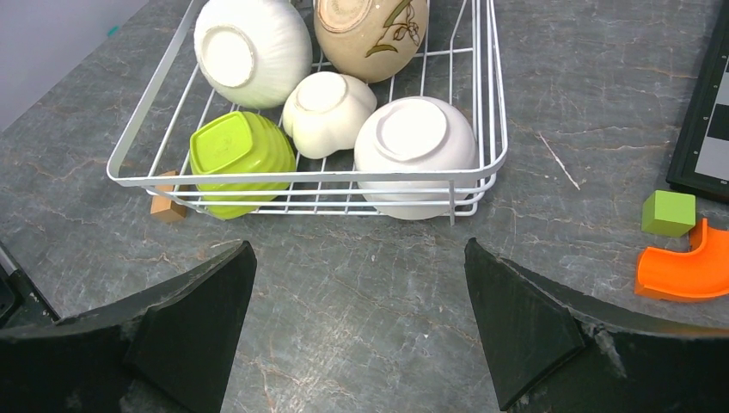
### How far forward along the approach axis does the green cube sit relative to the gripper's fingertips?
0.084 meters

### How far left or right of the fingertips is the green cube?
0.224 meters to the right

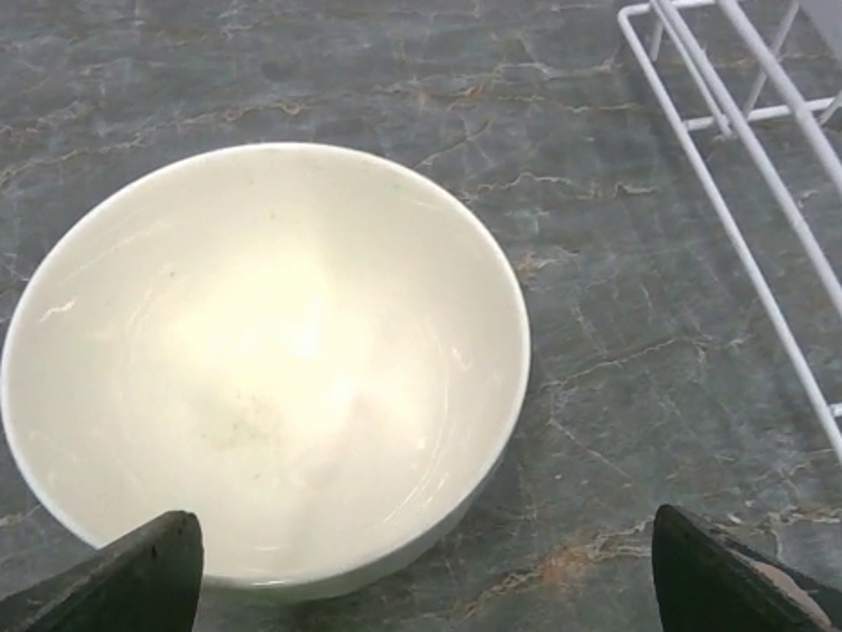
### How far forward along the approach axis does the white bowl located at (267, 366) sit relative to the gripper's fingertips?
0.077 meters

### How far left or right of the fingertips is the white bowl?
0.045 meters to the left

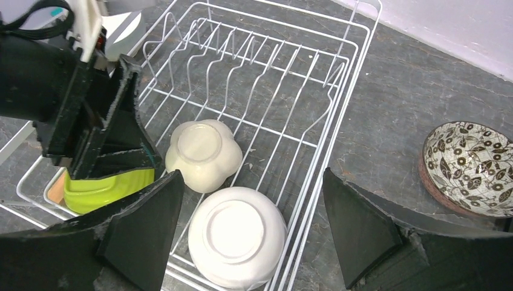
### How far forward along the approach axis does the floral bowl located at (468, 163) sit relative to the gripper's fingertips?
0.114 meters

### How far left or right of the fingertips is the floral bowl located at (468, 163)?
0.279 meters to the right

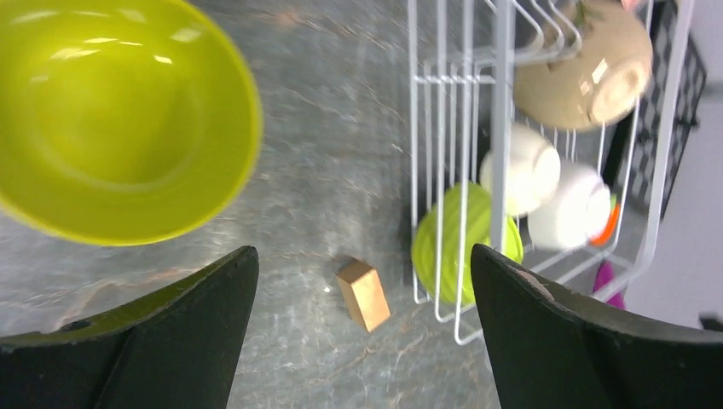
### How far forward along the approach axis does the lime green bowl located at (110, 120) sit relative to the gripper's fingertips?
0.071 meters

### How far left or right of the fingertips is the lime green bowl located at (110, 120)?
0.127 meters to the left

